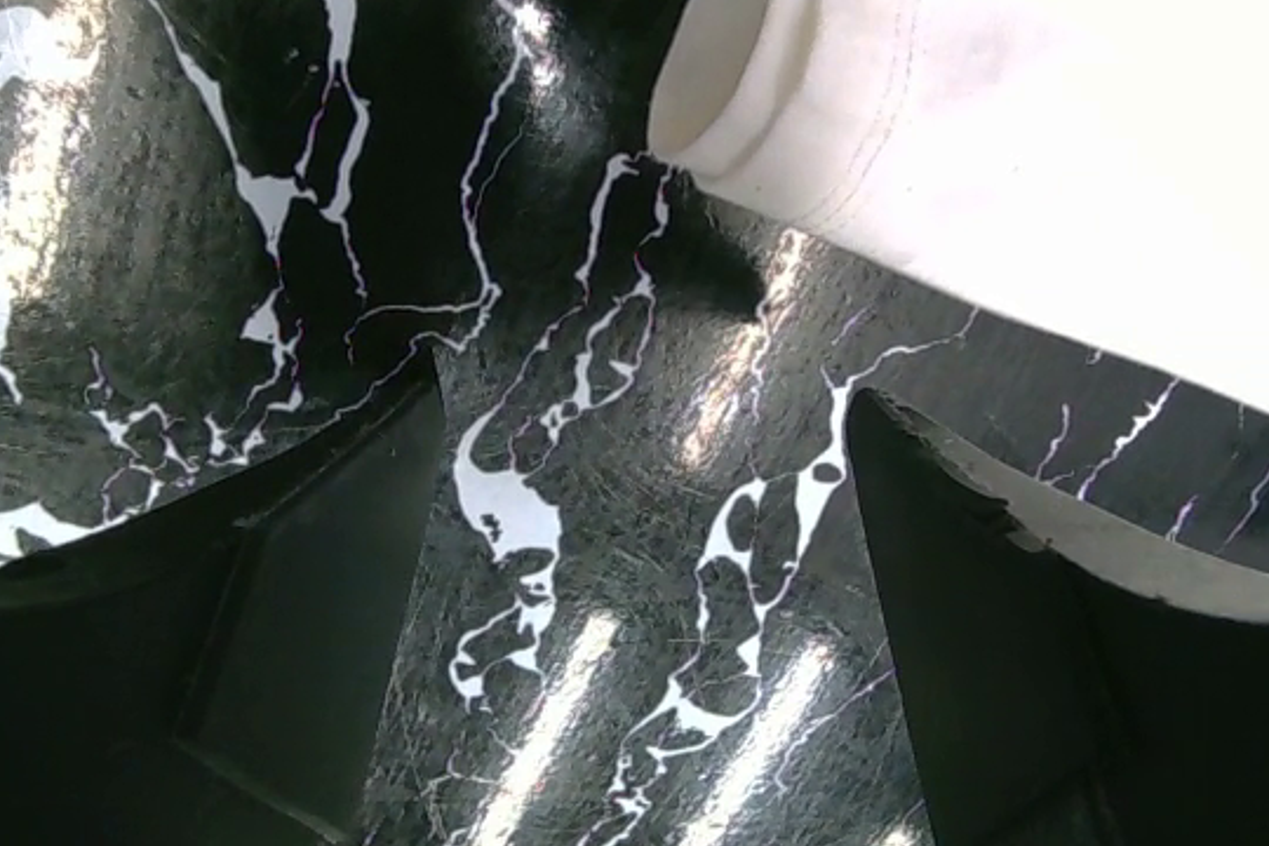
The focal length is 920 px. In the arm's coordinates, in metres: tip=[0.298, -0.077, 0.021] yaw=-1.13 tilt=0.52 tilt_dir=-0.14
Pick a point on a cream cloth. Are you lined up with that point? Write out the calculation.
Cream cloth: pixel (1042, 19)
Where the gripper would land: (618, 377)
Gap right in the picture ≈ 0.071 m
Gap up in the picture ≈ 0.059 m
Picture right, in the arm's axes = (cos(yaw), sin(yaw)) = (cos(-1.13), sin(-1.13)) = (0.427, -0.904)
Picture up, in the arm's axes = (-sin(yaw), cos(yaw)) = (0.904, 0.427)
Move = gap right · picture right + gap up · picture up = 0.071 · (0.427, -0.904) + 0.059 · (0.904, 0.427) = (0.084, -0.039) m
Target = tip + move = (0.298, -0.077) + (0.084, -0.039) = (0.382, -0.116) m
Distance to move = √(0.084² + (-0.039)²) = 0.093 m
Lined up (within 0.02 m)? 0.093 ≥ 0.02, so no
